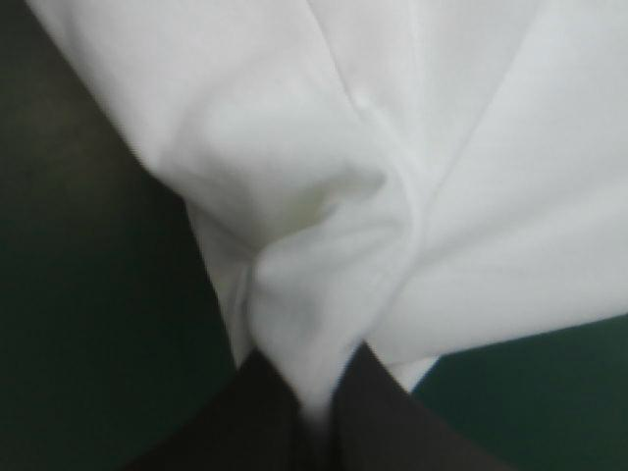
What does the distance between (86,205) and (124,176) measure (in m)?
0.01

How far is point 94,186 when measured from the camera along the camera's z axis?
0.464ft

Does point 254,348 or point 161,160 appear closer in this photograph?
point 254,348

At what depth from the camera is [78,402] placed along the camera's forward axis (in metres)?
0.17

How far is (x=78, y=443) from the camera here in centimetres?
17.9

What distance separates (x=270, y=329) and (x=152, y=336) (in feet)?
0.26

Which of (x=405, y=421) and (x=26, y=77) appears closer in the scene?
(x=405, y=421)

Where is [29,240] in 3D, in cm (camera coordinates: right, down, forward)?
(-8.4, 0.9, 14.7)

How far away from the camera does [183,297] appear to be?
6.21 inches

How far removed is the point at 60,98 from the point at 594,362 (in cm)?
19.9

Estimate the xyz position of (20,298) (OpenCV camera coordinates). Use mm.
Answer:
(-91, 28, 154)

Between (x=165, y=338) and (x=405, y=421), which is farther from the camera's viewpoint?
(x=165, y=338)

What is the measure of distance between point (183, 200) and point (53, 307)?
0.06 meters

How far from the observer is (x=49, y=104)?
0.13 meters

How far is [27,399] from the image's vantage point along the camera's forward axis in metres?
0.17

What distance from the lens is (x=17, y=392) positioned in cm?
16.9

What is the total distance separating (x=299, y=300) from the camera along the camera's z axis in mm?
108
